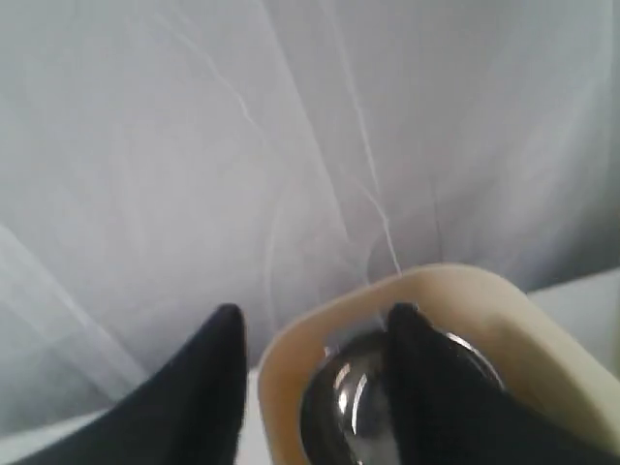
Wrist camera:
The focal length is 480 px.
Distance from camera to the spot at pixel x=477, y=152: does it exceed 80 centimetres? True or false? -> false
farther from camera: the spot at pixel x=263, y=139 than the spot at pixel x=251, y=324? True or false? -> false
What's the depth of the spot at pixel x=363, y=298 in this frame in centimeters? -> 33.6
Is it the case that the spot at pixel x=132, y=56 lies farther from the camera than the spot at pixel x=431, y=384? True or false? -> true
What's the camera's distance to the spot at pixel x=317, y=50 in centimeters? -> 35.7
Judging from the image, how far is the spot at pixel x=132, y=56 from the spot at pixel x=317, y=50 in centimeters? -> 13.5
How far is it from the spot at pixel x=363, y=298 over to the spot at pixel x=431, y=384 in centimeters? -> 25.8
